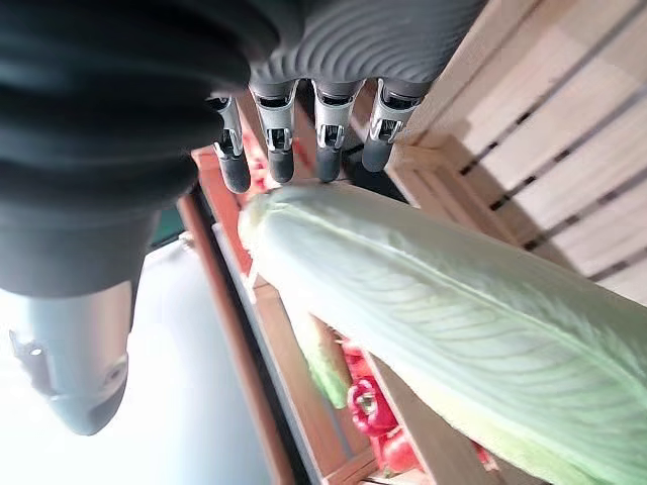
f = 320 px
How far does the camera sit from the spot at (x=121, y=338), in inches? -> 3.0 inches
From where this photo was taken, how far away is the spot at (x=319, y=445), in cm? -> 68.1 centimeters
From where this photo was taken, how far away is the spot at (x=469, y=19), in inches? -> 2.9 inches
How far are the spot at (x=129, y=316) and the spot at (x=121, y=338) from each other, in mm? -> 5 millimeters
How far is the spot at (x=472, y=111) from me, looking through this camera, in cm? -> 49.9 centimeters
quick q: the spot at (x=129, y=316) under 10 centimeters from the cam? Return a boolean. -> true
